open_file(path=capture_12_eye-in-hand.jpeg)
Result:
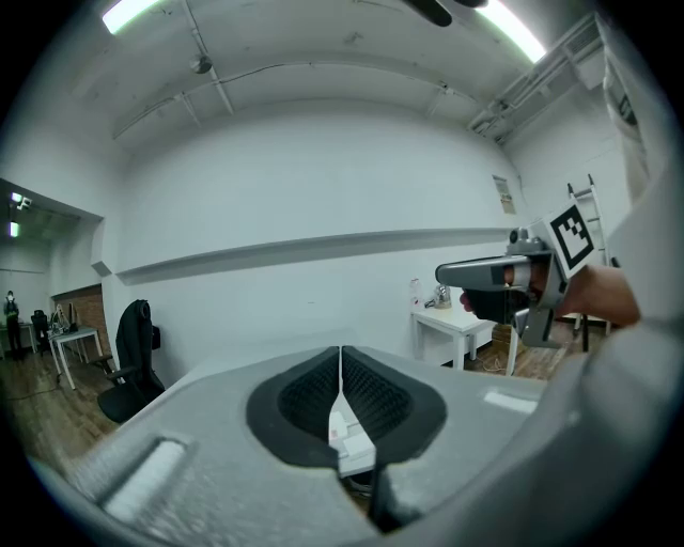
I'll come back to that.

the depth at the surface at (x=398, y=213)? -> 4.2ft
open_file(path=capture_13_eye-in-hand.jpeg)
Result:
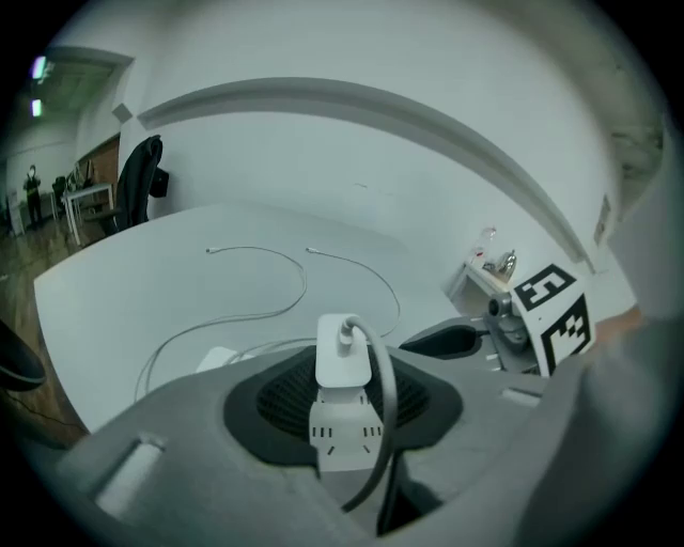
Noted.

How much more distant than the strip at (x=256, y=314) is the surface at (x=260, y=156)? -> 2.1ft
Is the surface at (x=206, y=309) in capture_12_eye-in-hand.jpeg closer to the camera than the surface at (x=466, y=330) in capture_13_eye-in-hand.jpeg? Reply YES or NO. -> NO
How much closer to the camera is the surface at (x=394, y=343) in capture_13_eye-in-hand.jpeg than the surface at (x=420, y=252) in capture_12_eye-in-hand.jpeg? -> 4.0ft
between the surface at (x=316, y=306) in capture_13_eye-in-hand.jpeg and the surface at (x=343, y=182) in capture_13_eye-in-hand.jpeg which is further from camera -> the surface at (x=343, y=182) in capture_13_eye-in-hand.jpeg
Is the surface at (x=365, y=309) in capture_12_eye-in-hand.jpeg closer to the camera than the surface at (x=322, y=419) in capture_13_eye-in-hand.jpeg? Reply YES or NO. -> NO
